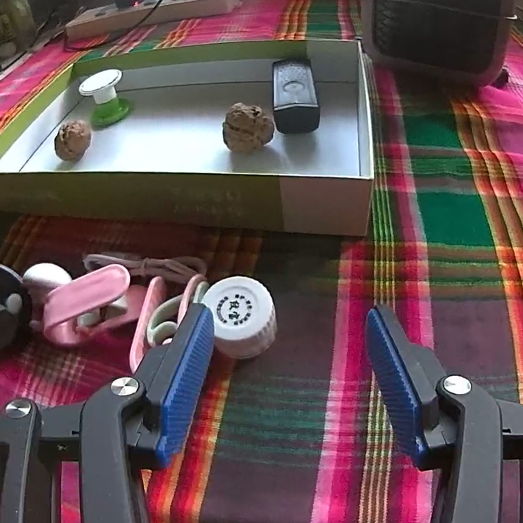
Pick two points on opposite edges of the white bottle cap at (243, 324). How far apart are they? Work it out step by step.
Actual span ~ 3.1 cm
Edges: (230, 277), (253, 357)
Span in the image = sqrt((253 - 230)**2 + (357 - 277)**2) = 83 px
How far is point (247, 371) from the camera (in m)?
0.132
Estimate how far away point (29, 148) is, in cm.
23.1
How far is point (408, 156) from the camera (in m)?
0.208
